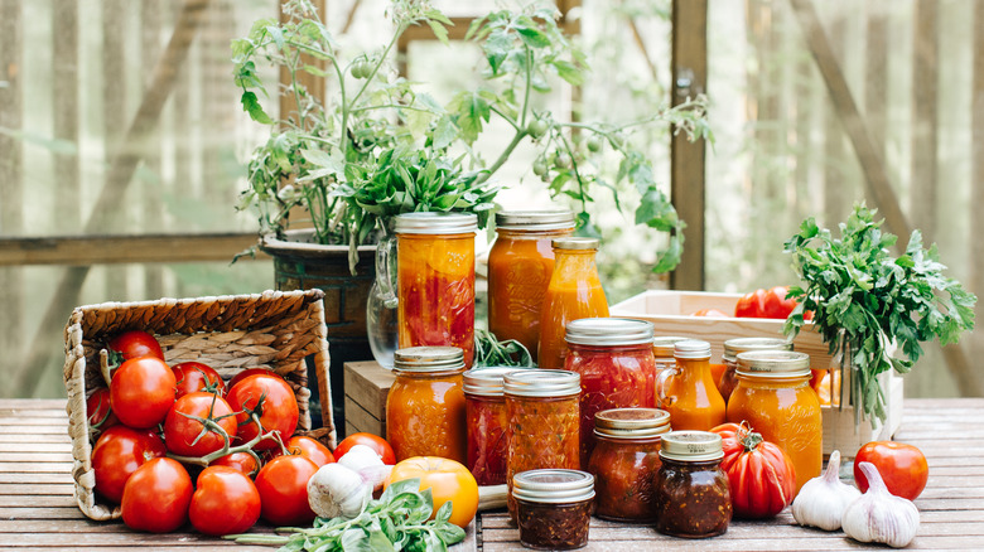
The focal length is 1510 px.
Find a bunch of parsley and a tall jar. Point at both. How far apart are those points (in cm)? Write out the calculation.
Bunch of parsley: at (873, 299), depth ≈ 164.1 cm
Tall jar: at (437, 280), depth ≈ 169.4 cm
Gap in the image plane ≈ 47.6 cm
Depth gap = 169.4 − 164.1 = 5.3 cm
Total distance = √(gap in the image plane² + depth gap²) = √(47.6² + 5.3²) = 47.9 cm
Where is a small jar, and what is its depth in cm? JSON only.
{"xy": [541, 422], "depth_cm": 152.5}
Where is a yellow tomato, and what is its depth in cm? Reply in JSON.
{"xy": [442, 484], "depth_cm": 150.8}
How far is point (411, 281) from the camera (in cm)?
170.3
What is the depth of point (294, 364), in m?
1.726
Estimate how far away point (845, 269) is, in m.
1.629
